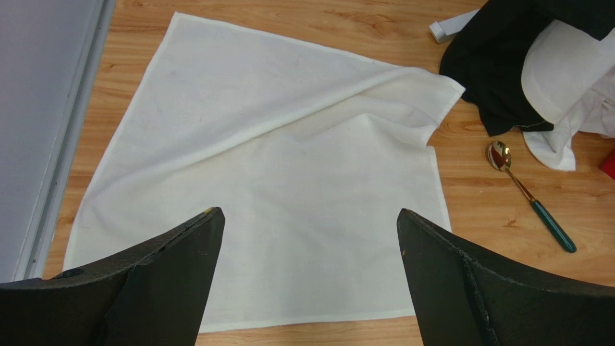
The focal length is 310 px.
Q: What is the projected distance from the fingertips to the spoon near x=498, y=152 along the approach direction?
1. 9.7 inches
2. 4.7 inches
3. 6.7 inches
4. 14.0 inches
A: 1
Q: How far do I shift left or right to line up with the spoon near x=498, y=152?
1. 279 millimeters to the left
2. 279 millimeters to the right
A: 2
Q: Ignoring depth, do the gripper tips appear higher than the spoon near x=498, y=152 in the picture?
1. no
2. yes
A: 1
